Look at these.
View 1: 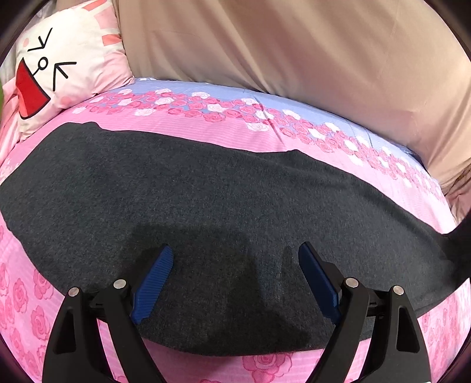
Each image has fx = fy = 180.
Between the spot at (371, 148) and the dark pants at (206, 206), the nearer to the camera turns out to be the dark pants at (206, 206).
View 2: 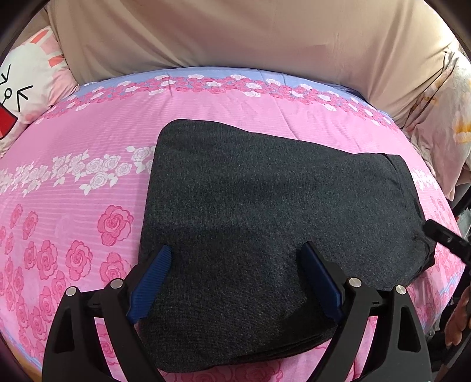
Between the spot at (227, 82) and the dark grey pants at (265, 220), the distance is 34.5 cm.
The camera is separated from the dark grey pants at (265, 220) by 13.1 cm.
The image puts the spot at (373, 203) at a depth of 15.6 cm.
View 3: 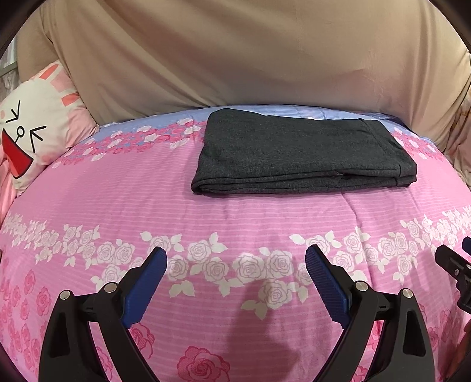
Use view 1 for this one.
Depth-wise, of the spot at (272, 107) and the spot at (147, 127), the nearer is the spot at (147, 127).
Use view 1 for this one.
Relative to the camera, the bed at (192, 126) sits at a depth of 23.9 cm.
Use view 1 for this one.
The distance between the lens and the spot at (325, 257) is 13.8 cm.
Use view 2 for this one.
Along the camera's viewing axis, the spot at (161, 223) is 12.1 cm out.
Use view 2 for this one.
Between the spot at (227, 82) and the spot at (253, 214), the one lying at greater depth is the spot at (227, 82).
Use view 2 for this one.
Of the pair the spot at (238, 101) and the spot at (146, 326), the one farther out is the spot at (238, 101).
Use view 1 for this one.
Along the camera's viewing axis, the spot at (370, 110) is 32.7 cm out.
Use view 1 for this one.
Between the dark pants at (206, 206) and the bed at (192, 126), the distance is 14.9 cm.
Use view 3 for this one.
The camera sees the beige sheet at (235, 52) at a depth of 30.0 cm.
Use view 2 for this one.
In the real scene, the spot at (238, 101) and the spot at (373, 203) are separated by 25.7 cm, point to point.
